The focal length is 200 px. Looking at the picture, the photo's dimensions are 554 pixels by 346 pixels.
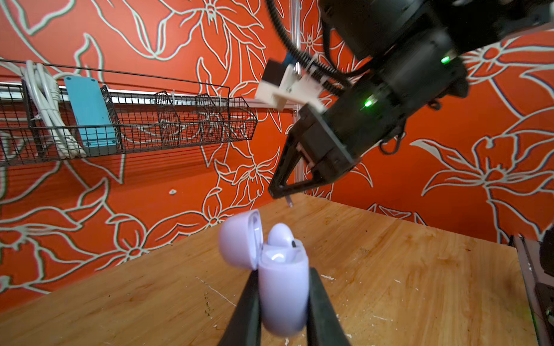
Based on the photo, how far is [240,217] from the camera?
91mm

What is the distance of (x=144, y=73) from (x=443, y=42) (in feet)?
2.067

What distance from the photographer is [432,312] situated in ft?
1.113

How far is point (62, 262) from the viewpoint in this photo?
18.91 inches

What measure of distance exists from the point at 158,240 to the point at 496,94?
1009mm

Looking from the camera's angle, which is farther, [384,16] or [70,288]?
[70,288]

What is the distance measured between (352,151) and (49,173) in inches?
24.41

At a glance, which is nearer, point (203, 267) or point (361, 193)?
point (203, 267)

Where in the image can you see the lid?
[239, 240]

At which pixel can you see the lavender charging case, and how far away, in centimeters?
[283,296], 7.3 centimeters

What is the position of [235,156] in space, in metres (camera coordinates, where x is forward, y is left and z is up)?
(0.766, 0.156, 0.059)

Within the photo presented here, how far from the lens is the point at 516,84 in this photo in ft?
1.552

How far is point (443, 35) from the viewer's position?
0.144 m

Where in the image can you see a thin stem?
(290,202)

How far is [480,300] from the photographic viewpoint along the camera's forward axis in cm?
35.3

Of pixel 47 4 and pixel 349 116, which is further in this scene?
pixel 47 4

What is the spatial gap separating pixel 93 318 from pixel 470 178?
94.6 cm

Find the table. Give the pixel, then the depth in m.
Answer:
(393,256), 0.484 m

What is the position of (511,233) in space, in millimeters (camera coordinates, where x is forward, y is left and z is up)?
(534, -639, -154)

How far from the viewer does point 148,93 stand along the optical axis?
53.4cm

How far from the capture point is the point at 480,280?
393 mm
